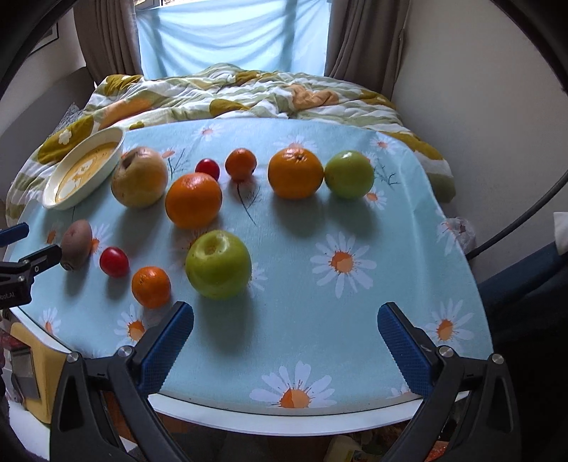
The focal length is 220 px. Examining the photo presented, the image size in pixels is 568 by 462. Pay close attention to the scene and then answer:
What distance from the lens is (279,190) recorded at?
21.4 cm

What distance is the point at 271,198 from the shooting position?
0.234 metres

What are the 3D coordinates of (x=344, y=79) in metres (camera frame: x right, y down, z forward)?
(0.379, -1.029, 1.055)

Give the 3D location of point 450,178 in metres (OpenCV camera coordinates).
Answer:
(0.427, -0.165, 0.423)

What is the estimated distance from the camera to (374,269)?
0.643 ft

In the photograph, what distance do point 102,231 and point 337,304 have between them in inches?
11.05

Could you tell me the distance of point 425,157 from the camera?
1.417 ft

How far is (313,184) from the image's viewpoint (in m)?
0.208

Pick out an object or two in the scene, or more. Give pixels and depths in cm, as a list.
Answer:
- daisy cloth [341, 263]: 19.8 cm

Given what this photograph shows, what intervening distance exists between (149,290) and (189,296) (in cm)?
3.7

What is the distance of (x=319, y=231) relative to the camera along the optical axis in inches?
8.47

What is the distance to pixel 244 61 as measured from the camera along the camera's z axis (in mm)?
1060

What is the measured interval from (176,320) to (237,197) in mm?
167

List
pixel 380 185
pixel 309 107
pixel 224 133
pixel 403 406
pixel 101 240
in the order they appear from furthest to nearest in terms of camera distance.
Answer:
1. pixel 309 107
2. pixel 224 133
3. pixel 380 185
4. pixel 101 240
5. pixel 403 406

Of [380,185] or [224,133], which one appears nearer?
[380,185]

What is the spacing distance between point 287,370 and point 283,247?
10.9 cm

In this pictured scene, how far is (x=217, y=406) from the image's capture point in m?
0.128

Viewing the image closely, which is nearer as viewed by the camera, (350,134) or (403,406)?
(403,406)
